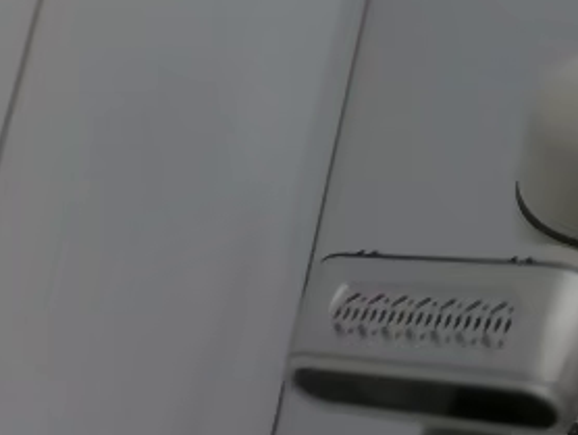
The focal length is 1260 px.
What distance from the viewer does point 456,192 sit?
0.936m

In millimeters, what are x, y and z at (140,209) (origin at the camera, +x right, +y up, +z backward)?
(-91, 5, -777)

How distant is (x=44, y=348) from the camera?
2.343ft

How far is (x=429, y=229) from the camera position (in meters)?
0.938

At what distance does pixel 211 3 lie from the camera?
821mm

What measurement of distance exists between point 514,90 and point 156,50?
0.971ft

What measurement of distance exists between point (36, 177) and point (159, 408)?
201 mm

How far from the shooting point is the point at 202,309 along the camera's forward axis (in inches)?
33.57

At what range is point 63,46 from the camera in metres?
0.698

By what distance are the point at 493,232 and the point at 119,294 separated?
293mm

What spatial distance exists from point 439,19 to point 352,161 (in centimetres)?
12.9

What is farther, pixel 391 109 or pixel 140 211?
pixel 391 109

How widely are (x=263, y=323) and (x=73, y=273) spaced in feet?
0.734

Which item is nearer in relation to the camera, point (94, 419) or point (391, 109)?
point (94, 419)

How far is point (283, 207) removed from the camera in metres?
0.926

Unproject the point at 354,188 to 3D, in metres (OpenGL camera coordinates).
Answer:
(0.050, 0.022, -0.969)

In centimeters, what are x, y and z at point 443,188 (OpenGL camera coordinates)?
(11.5, 2.2, -94.1)

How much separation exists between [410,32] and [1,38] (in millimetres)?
411

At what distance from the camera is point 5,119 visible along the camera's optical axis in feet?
2.182

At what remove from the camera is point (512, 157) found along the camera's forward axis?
0.924 meters
